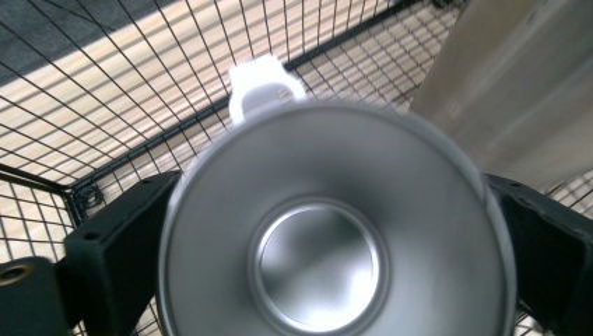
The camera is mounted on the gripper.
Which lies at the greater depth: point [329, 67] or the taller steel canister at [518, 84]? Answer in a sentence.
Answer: Comparing the taller steel canister at [518, 84] and point [329, 67], the more distant object is point [329, 67].
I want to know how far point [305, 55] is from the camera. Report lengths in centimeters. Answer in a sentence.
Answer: Point [305, 55] has a depth from the camera of 22.5 centimeters.
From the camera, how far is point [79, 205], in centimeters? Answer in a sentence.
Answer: The camera is separated from point [79, 205] by 19.5 centimeters.
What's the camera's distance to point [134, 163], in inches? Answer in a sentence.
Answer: The estimated depth of point [134, 163] from the camera is 8.1 inches.
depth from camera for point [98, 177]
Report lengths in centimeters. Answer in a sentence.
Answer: Point [98, 177] has a depth from the camera of 20.1 centimeters.
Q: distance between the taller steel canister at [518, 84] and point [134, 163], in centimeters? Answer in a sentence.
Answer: In the real scene, the taller steel canister at [518, 84] and point [134, 163] are separated by 21.4 centimeters, point to point.
